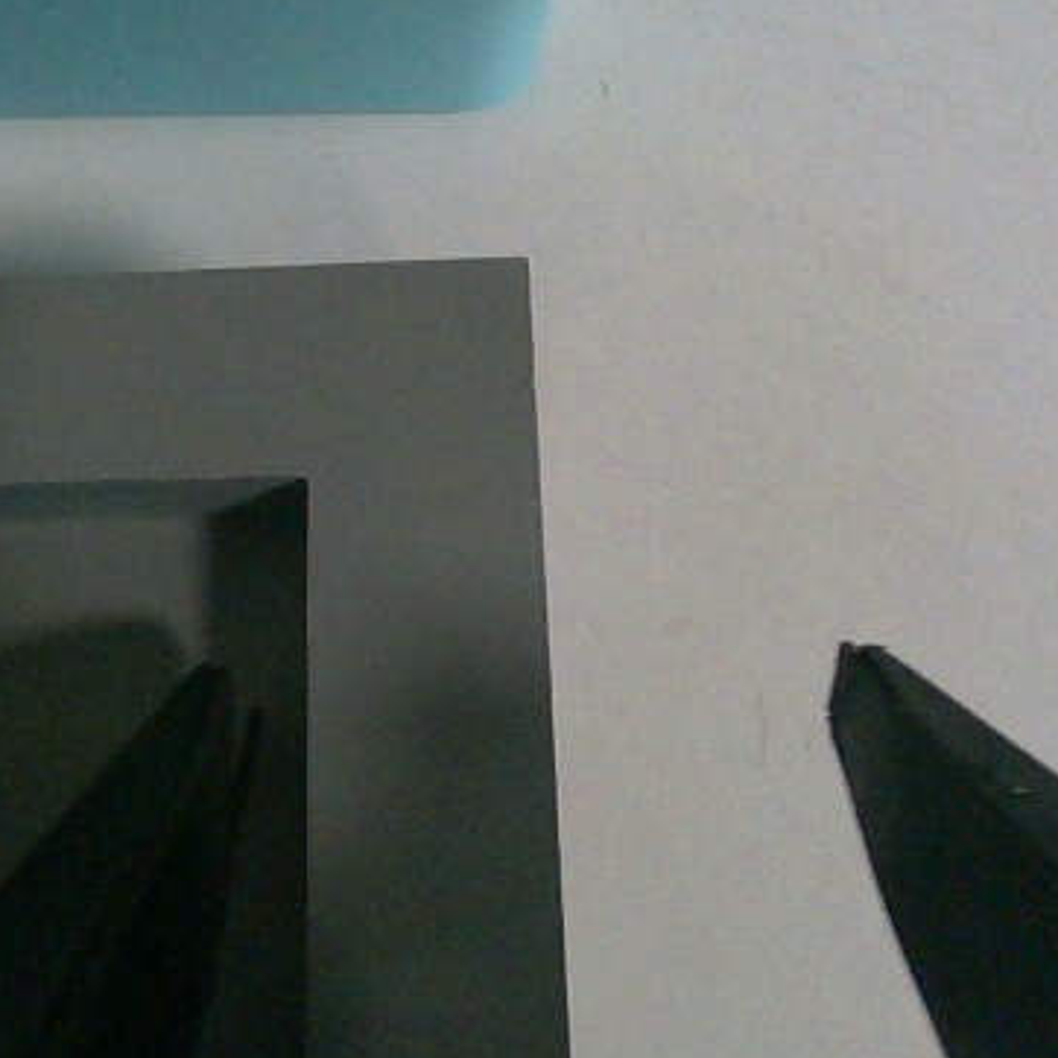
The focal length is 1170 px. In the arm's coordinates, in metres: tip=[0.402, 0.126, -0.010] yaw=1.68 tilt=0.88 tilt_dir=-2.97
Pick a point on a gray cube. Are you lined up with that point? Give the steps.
Gray cube: pixel (419, 384)
Where the gripper would land if lowered straight down: (481, 687)
Error right in the picture ~ -0.005 m
Error up in the picture ~ 0.024 m
Picture right, in the arm's axes = (cos(yaw), sin(yaw)) = (cos(1.68), sin(1.68)) = (-0.109, 0.994)
Picture up, in the arm's axes = (-sin(yaw), cos(yaw)) = (-0.994, -0.109)
Move = error right * picture right + error up * picture up = -0.005 * (-0.109, 0.994) + 0.024 * (-0.994, -0.109) = (-0.023, -0.008) m
Target = tip + move = (0.402, 0.126) + (-0.023, -0.008) = (0.379, 0.118) m
Distance to move = sqrt((-0.023)**2 + (-0.008)**2) = 0.024 m
Lined up (within 0.02 m)? 0.024 >= 0.02, so no
